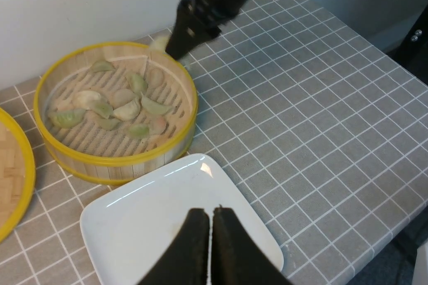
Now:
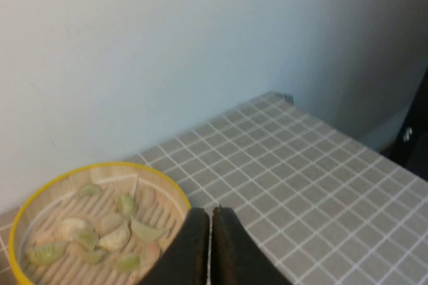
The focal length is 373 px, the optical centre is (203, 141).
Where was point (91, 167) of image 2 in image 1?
[104, 44]
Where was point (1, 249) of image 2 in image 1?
[26, 111]
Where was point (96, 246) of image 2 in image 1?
[110, 116]
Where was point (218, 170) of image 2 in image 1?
[225, 57]
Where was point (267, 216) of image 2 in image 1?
[265, 103]
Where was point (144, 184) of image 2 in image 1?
[153, 65]
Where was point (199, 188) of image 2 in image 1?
[205, 73]
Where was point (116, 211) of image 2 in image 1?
[127, 87]
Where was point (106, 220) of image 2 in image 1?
[118, 94]
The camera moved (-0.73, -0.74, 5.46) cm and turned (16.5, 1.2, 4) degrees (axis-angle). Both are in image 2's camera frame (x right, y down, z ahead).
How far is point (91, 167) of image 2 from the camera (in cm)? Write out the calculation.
Same point in image 1: (104, 44)
Lens distortion: small
Without the rotation = (104, 44) rotated by (-16.5, -1.2, -4) degrees = (96, 160)
Shift in y = 160 - 167 = -7 px, too small to triangulate
Depth by eye ≈ 63.4 cm
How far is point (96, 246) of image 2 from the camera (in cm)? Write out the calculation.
Same point in image 1: (110, 116)
Lens distortion: small
Without the rotation = (110, 116) rotated by (-16.5, -1.2, -4) degrees = (101, 232)
Shift in y = 232 - 246 = -14 px
Pixels from centre = 232 - 141 = 91 px
Depth = (focal length * move down - pixels from centre * move ahead) / shift = (373 * (-0.74) - 91 * 5.46) / (-14) = (-276.02 - 496.86) / (-14) = -772.88 / (-14) = 55.2 cm
